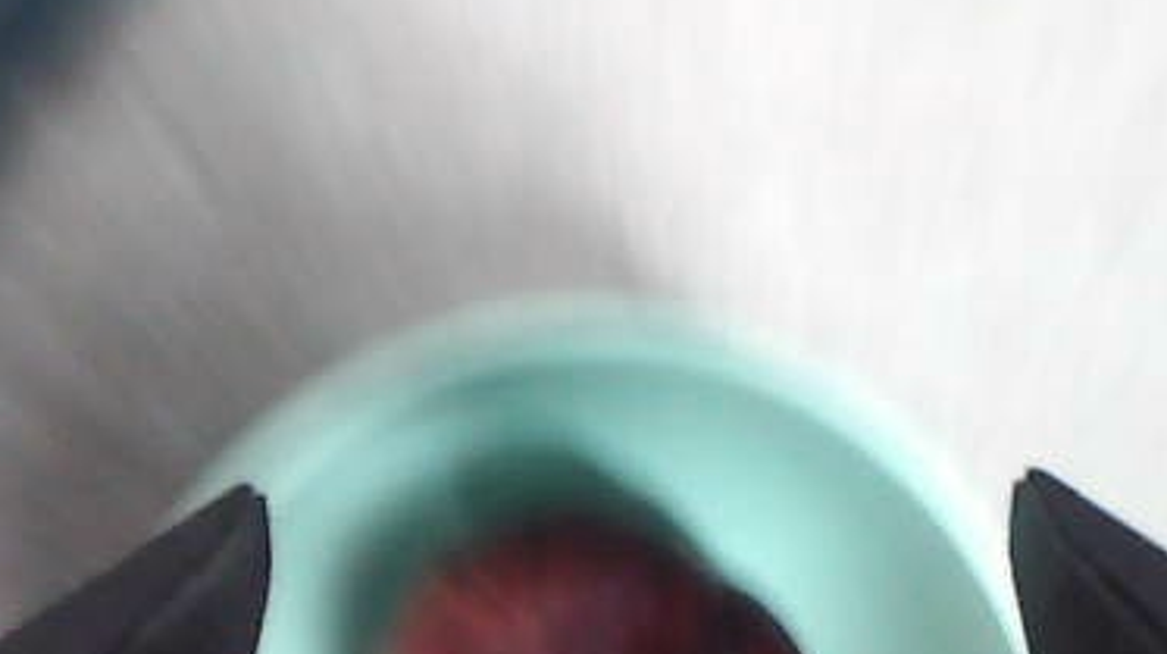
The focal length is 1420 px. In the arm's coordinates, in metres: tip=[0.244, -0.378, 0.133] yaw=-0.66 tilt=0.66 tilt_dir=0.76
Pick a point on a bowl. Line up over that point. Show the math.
Bowl: pixel (874, 505)
Spot straight below the gripper: (599, 548)
Offset right in the picture ~ 0.039 m
Offset up in the picture ~ 0.006 m
Picture right, in the arm's axes = (cos(yaw), sin(yaw)) = (cos(-0.66), sin(-0.66)) = (0.790, -0.613)
Picture up, in the arm's axes = (-sin(yaw), cos(yaw)) = (0.613, 0.790)
Move = offset right * picture right + offset up * picture up = 0.039 * (0.790, -0.613) + 0.006 * (0.613, 0.790) = (0.034, -0.019) m
Target = tip + move = (0.244, -0.378) + (0.034, -0.019) = (0.278, -0.397) m
Length of the move = sqrt(0.034**2 + (-0.019)**2) = 0.039 m
Lined up already (within 0.02 m)? 0.039 >= 0.02, so no
